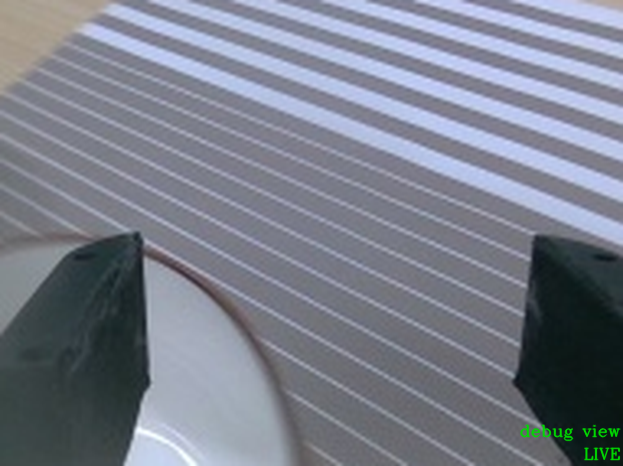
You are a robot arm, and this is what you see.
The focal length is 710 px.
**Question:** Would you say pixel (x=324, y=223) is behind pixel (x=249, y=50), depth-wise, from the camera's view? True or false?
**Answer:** False

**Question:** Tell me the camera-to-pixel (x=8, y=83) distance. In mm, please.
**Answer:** 413 millimetres

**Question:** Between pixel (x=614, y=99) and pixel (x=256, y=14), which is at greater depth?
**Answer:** Pixel (x=256, y=14)

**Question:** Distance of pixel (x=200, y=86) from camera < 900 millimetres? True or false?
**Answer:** True

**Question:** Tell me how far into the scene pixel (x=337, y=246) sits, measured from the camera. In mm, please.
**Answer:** 312 millimetres

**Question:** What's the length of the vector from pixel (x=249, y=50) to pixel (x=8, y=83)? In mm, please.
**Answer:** 146 millimetres

